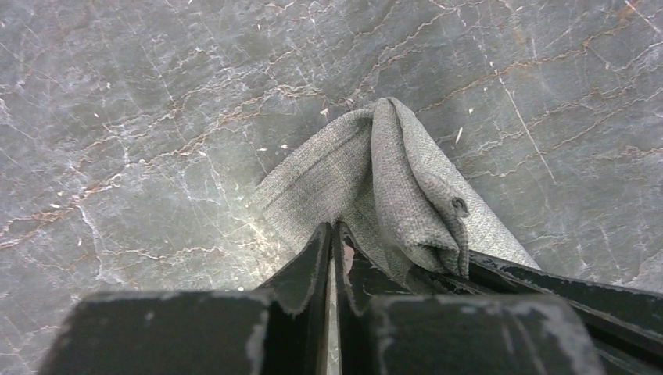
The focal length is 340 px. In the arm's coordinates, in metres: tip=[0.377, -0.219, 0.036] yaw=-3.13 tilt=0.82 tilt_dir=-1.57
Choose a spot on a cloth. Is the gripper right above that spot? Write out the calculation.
Cloth: at (378, 146)
Going straight down, the gripper lands at: (332, 222)
Offset right in the picture: about 0.017 m
Offset up in the picture: about 0.036 m
Picture right, in the arm's axes = (cos(yaw), sin(yaw)) = (cos(-3.13), sin(-3.13)) = (-1.000, -0.012)
Picture up, in the arm's axes = (-sin(yaw), cos(yaw)) = (0.012, -1.000)
Move = offset right * picture right + offset up * picture up = 0.017 * (-1.000, -0.012) + 0.036 * (0.012, -1.000) = (-0.017, -0.036) m
New position = tip + move = (0.377, -0.219) + (-0.017, -0.036) = (0.360, -0.255) m
Distance to move = sqrt((-0.017)^2 + (-0.036)^2) = 0.040 m
Lined up (within 0.02 m)? 0.040 >= 0.02, so no
